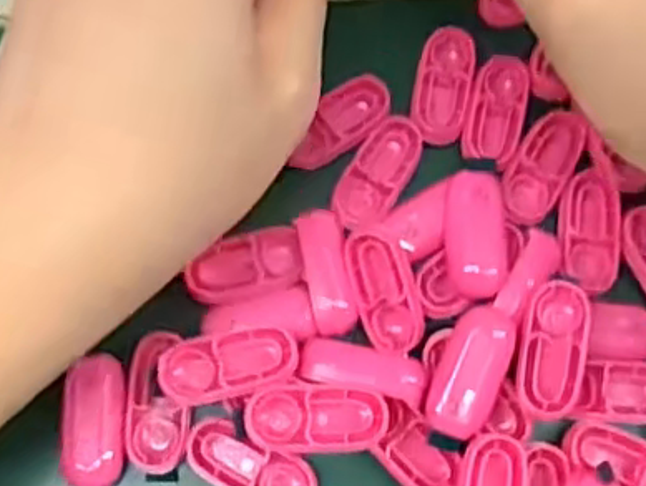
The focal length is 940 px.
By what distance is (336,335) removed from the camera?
24.4cm

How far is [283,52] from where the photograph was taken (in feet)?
0.635

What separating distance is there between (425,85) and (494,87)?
0.77 inches

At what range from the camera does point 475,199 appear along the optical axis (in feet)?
0.796

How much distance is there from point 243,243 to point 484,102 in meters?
0.080

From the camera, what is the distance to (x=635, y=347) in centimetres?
24.3

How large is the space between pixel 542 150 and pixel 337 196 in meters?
0.059

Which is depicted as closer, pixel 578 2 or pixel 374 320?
pixel 578 2

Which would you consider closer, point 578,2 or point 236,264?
point 578,2

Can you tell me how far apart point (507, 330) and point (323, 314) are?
0.047 m

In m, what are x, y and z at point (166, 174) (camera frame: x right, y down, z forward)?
(-0.031, -0.013, 0.183)

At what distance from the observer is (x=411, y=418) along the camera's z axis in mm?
240

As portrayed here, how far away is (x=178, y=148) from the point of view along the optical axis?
18.3cm

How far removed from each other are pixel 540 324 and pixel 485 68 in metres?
0.077

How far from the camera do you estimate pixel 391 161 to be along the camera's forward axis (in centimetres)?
25.8

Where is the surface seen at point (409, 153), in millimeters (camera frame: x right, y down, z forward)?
(24, -25, 259)

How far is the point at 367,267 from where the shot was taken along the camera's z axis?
246mm

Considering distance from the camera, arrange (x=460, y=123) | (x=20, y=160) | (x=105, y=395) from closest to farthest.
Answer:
(x=20, y=160), (x=105, y=395), (x=460, y=123)

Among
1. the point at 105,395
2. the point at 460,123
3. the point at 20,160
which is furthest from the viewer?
the point at 460,123

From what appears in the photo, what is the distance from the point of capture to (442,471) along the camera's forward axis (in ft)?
0.778

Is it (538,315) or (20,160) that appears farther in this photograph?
(538,315)

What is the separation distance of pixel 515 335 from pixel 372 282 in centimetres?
3.8

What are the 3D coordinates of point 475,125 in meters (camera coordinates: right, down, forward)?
(0.043, -0.033, 0.263)
